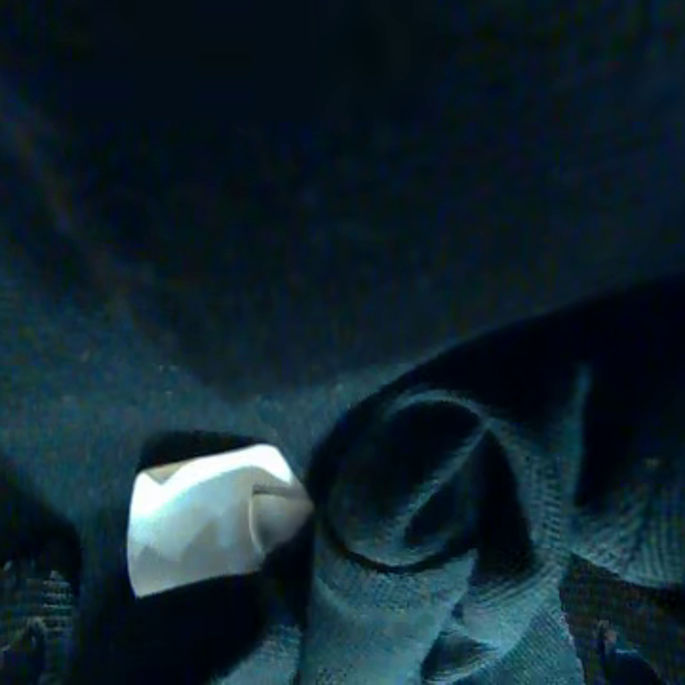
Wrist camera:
1. which direction should the robot hand go, and how much, to face the white tag at (214,518) straight on
Measure in centimetres. Answer in JSON. Positive means right and up.
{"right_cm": -1.5, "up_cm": 0.9}
